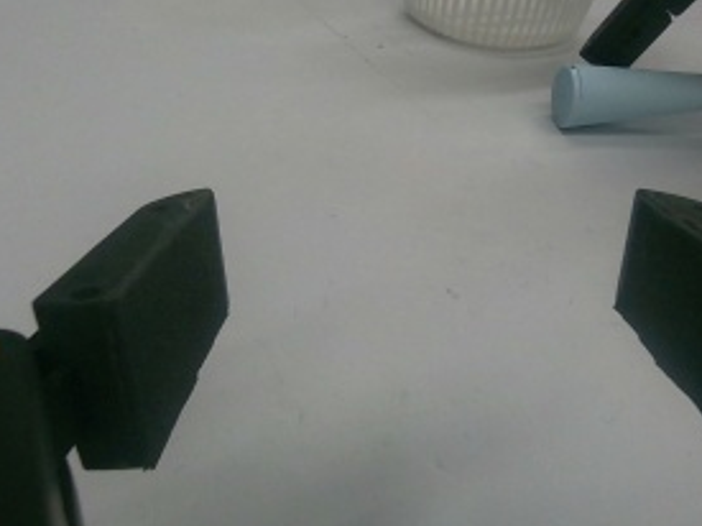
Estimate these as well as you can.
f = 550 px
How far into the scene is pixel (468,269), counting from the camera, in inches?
7 in.
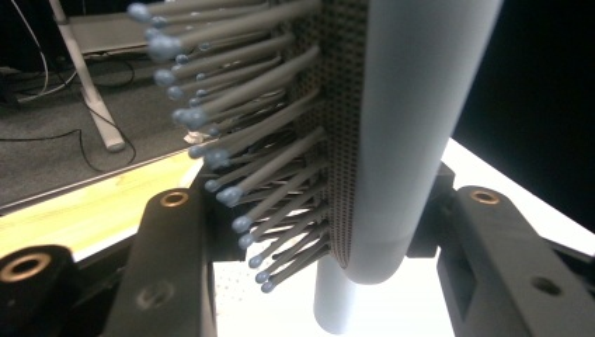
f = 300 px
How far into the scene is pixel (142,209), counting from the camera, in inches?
14 in.
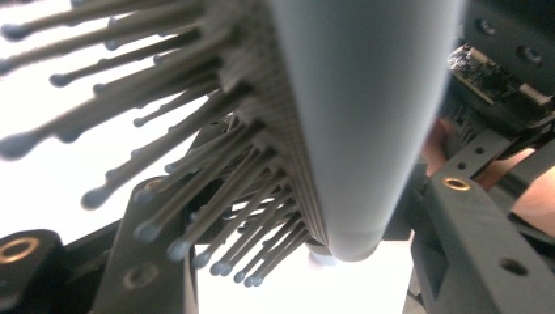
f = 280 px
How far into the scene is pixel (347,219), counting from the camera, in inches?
3 in.
